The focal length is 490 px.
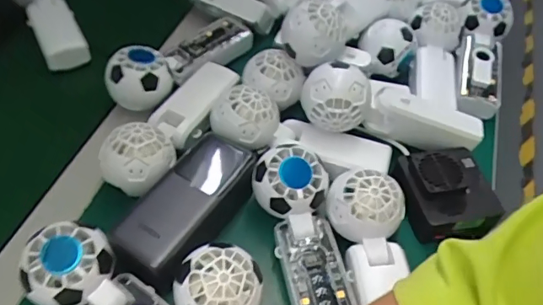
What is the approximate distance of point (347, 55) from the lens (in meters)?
0.511

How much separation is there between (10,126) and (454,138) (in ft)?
1.734

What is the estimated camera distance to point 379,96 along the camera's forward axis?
44.4 cm

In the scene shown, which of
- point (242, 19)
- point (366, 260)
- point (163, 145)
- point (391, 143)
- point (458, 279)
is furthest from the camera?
point (242, 19)

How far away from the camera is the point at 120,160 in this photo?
401 millimetres

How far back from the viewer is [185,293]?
0.338m

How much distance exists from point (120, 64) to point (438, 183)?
0.312m

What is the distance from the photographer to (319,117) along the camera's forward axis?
44.0cm

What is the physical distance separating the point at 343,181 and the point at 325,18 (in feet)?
0.529

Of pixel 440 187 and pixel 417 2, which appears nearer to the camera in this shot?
pixel 440 187

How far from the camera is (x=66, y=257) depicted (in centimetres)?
34.1

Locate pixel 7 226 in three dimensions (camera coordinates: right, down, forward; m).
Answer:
(-0.365, 0.102, 0.673)

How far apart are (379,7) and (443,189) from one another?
0.257m

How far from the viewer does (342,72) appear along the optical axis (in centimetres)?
42.5

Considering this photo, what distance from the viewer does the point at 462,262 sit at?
26.4 cm

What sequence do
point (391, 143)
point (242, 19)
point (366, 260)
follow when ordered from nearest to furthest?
point (366, 260)
point (391, 143)
point (242, 19)

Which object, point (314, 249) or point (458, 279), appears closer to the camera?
point (458, 279)

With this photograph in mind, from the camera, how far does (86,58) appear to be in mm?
541

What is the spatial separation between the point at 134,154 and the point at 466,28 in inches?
15.92

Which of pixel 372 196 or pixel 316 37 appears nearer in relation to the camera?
pixel 372 196

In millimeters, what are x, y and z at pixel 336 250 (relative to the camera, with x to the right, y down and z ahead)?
(52, 79, 391)

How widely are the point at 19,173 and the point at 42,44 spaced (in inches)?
7.90

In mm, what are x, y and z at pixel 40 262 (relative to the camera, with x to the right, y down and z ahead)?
(-159, 76, 335)
